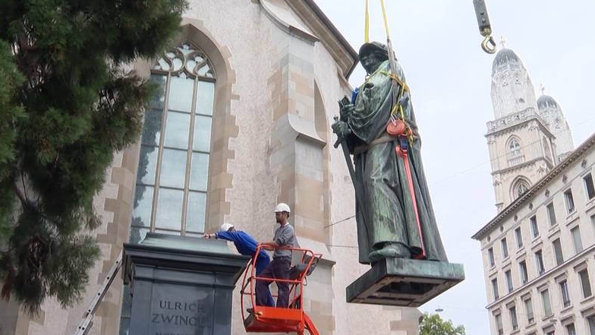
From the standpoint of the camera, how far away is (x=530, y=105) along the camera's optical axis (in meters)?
72.3

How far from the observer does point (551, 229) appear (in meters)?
37.6

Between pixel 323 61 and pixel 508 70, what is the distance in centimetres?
7065

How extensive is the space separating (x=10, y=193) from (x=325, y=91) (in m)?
8.53

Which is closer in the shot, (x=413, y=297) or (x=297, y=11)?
(x=413, y=297)

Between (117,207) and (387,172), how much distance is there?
5468 mm

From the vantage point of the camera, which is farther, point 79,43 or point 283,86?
point 283,86

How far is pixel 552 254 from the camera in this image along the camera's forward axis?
37.2m

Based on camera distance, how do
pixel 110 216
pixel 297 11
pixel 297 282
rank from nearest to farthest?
pixel 297 282
pixel 110 216
pixel 297 11

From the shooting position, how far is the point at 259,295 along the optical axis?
5.64 m

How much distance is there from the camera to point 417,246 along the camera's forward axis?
4822 millimetres

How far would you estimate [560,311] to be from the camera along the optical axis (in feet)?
116

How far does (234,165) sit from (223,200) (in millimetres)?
672

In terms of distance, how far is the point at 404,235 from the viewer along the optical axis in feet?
16.1

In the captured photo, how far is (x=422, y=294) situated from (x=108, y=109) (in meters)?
3.52

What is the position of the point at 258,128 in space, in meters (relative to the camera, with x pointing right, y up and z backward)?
(-0.68, 0.67, -10.73)

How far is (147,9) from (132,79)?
1375mm

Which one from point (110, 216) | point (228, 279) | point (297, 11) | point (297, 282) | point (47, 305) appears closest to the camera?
point (228, 279)

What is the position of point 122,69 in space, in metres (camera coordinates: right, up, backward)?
(-1.96, 1.10, -6.90)

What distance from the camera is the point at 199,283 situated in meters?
4.40

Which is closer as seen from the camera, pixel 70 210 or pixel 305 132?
pixel 70 210

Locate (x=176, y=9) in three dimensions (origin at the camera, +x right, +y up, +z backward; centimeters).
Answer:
(-119, 155, -606)

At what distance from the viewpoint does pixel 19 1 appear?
16.1ft
